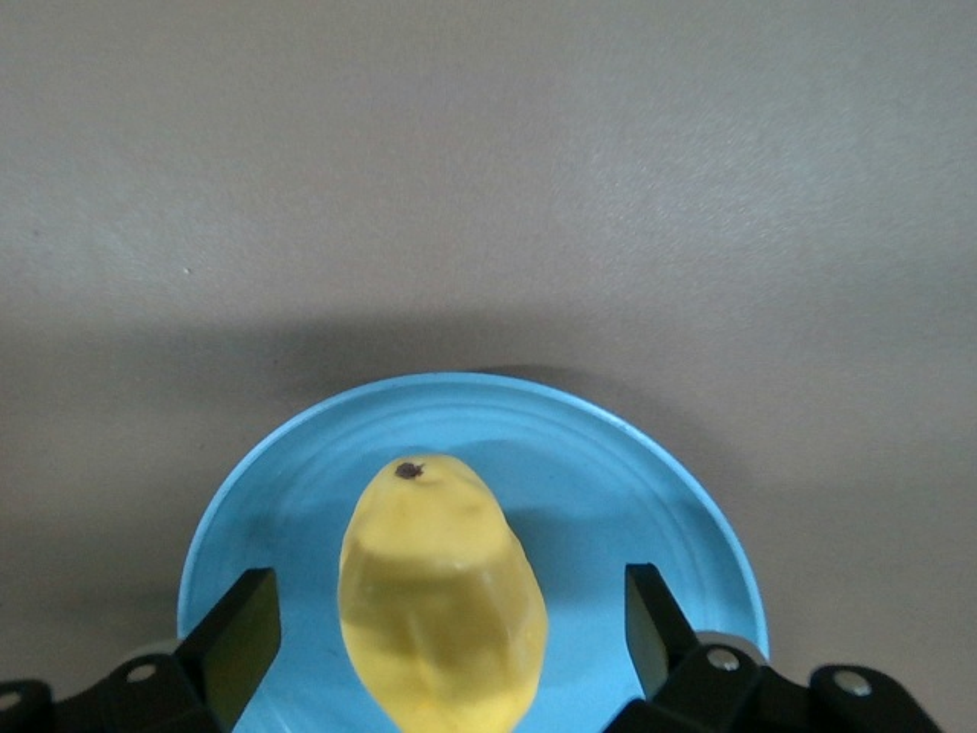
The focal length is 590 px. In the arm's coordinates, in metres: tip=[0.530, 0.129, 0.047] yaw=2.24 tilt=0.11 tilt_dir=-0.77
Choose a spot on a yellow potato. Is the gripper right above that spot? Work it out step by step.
Yellow potato: pixel (443, 603)
Where the gripper would land: (453, 583)
Error right in the picture ≈ -0.002 m
Error up in the picture ≈ -0.004 m
Picture right, in the arm's axes = (cos(yaw), sin(yaw)) = (cos(2.24), sin(2.24)) = (-0.620, 0.784)
Picture up, in the arm's axes = (-sin(yaw), cos(yaw)) = (-0.784, -0.620)
Move = error right × picture right + error up × picture up = -0.002 × (-0.620, 0.784) + (-0.004) × (-0.784, -0.620) = (0.004, 0.001) m
Target = tip + move = (0.530, 0.129) + (0.004, 0.001) = (0.534, 0.130) m
Distance to move = √(0.004² + 0.001²) = 0.004 m
Lined up (within 0.02 m)? 0.004 < 0.02, so yes
